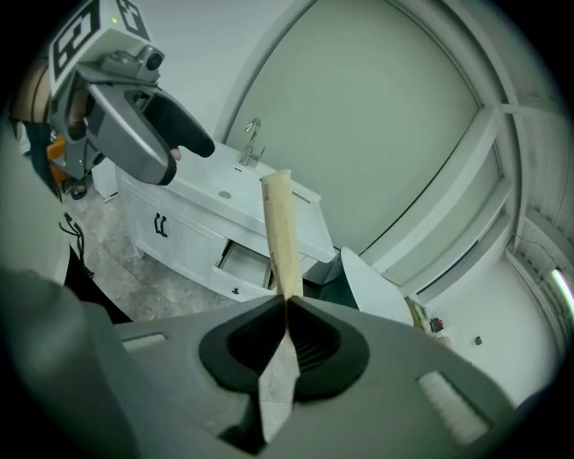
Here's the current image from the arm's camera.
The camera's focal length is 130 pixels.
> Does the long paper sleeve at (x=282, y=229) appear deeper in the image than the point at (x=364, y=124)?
No.
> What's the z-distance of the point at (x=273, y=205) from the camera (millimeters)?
~138 mm.
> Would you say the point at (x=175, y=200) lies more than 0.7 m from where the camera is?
No.
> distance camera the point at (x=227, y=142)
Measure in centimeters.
~77.9 cm.
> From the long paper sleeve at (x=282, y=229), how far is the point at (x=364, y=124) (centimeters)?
~96.4 cm.
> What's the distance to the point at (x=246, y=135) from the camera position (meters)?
~0.752 m.
